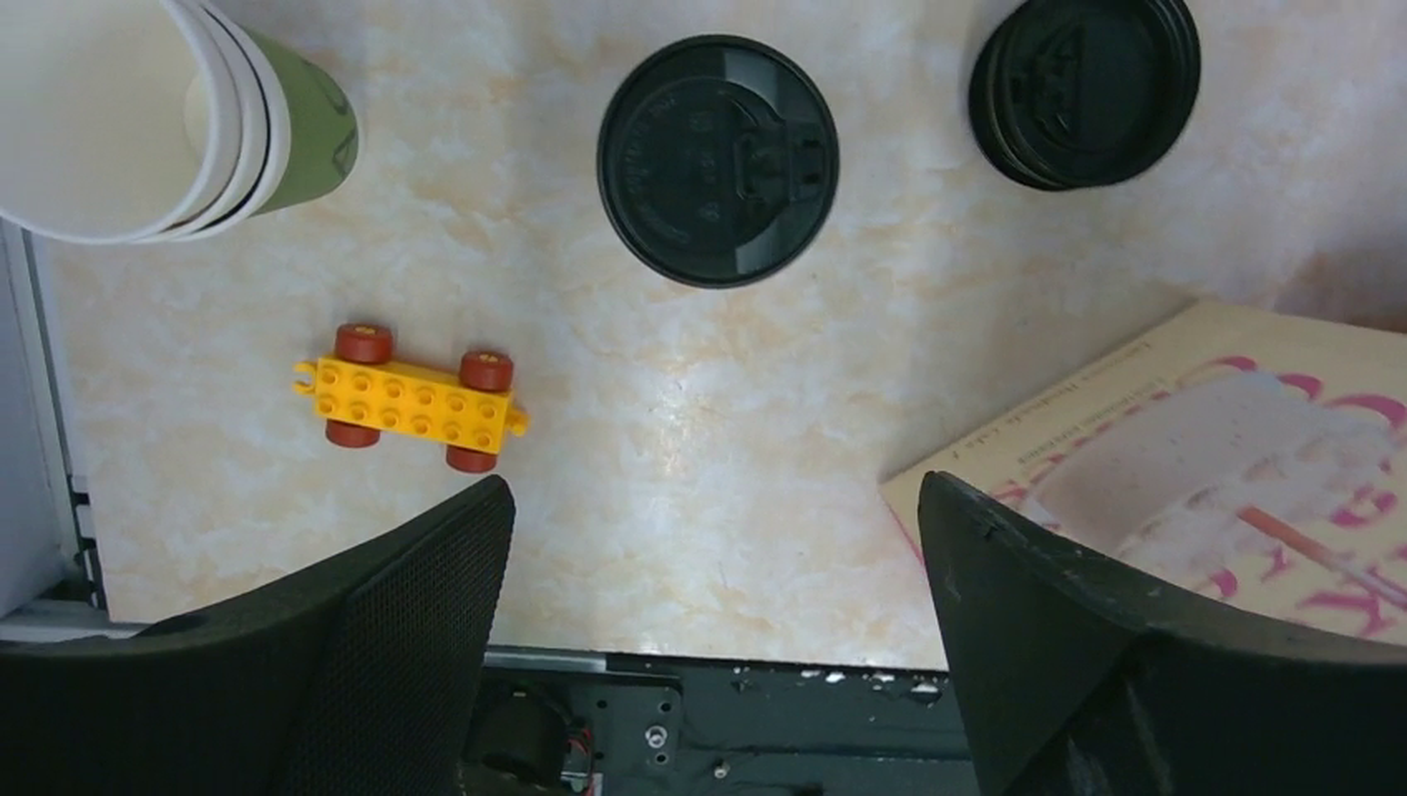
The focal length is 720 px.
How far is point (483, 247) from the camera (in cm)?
37.3
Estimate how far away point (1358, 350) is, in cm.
29.3
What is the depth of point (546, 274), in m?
0.378
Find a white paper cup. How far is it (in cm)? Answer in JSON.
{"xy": [115, 75], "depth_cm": 21.4}
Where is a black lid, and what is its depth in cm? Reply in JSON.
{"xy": [720, 153], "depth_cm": 25.3}
